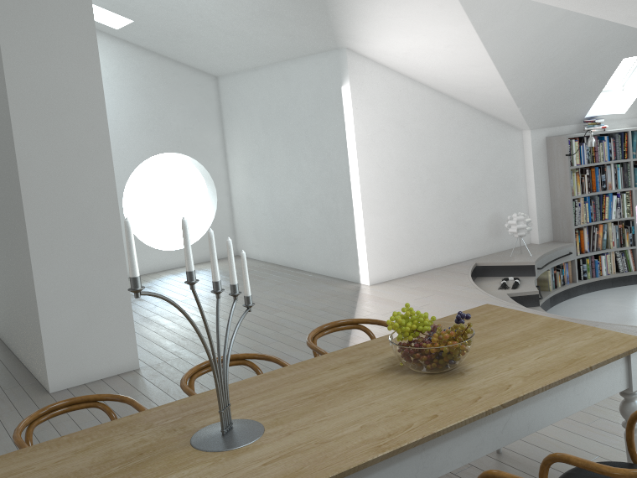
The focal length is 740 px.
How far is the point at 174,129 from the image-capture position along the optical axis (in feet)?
34.2

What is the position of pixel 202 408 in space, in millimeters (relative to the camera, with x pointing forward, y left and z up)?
(3029, 457, -669)

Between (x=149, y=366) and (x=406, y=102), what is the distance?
4072mm

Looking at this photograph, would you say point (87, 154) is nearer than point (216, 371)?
No

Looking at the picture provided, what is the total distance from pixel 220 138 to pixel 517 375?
8.36 meters

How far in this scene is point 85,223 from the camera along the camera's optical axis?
5.94 m

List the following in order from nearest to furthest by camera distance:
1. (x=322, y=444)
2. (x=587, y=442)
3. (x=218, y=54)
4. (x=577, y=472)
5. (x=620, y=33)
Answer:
(x=322, y=444)
(x=577, y=472)
(x=587, y=442)
(x=620, y=33)
(x=218, y=54)

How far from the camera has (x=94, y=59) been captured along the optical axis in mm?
5853

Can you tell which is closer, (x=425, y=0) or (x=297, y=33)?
(x=425, y=0)

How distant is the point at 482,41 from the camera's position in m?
6.68

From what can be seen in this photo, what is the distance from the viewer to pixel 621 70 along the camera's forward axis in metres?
22.3

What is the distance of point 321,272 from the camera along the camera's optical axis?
910 centimetres

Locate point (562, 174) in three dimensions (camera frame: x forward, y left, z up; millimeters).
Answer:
(9256, -3104, 821)

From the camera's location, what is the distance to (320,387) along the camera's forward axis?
3110 millimetres

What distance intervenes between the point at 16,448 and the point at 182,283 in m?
4.59

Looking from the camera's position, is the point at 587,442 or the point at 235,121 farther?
the point at 235,121

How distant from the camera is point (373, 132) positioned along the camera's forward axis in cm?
812

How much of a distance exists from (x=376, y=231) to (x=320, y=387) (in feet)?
17.2

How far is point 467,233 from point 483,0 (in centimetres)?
353

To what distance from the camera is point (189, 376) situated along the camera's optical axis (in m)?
3.73

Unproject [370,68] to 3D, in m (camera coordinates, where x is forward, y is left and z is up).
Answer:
(8.03, -0.57, 1.87)

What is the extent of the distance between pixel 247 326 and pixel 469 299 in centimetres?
215

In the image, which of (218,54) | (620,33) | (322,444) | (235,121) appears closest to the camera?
(322,444)
